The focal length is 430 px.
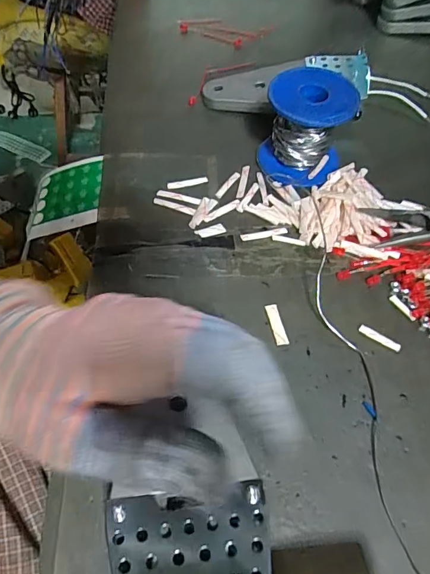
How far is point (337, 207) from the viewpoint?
31.6 cm

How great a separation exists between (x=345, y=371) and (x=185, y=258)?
0.411ft

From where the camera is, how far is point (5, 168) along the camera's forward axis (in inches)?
58.73

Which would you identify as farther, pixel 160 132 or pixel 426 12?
pixel 426 12

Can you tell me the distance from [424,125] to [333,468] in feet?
1.01

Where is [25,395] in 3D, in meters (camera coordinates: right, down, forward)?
(-0.067, 0.038, 0.153)

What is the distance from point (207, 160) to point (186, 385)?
0.778 ft

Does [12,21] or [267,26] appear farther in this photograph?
[12,21]

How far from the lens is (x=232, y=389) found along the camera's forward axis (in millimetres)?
146

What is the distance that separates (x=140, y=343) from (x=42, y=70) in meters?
1.08

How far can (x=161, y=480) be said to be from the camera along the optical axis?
0.472 ft

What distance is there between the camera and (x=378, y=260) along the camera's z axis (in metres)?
0.30

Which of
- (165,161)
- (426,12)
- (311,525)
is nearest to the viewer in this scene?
(311,525)

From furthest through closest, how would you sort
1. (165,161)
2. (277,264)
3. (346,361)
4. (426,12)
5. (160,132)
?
(426,12) > (160,132) > (165,161) > (277,264) > (346,361)

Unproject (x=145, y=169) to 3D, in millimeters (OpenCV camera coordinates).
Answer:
(-55, -94, 343)

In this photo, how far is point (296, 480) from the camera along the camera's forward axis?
22.4 cm

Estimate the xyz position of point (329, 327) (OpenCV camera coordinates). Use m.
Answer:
(0.071, 0.025, 0.270)

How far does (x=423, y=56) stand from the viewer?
45.9 centimetres

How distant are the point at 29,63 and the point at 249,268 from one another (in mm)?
975

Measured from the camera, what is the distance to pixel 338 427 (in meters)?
0.24

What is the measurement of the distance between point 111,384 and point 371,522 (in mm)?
155

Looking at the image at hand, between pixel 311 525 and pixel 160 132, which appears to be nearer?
pixel 311 525

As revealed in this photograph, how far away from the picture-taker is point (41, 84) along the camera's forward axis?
1651 mm
